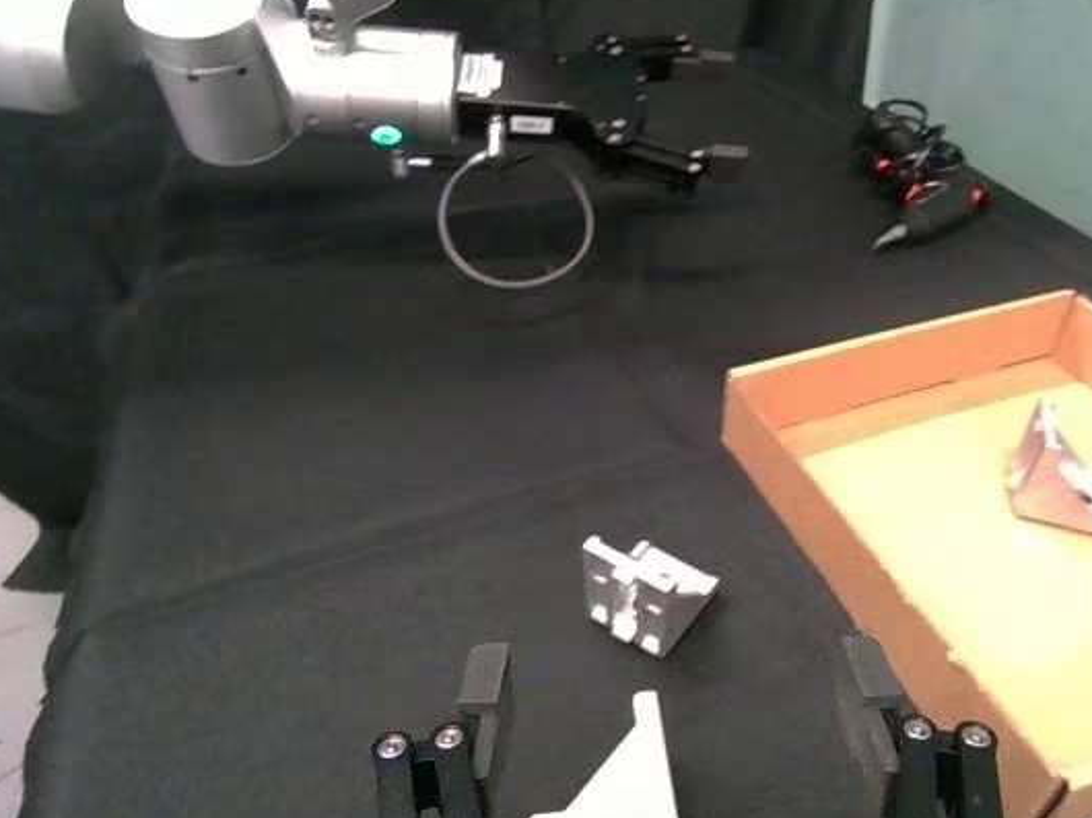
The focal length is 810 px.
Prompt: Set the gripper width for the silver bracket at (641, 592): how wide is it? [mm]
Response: ~45 mm

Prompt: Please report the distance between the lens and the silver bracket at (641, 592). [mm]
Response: ~272 mm

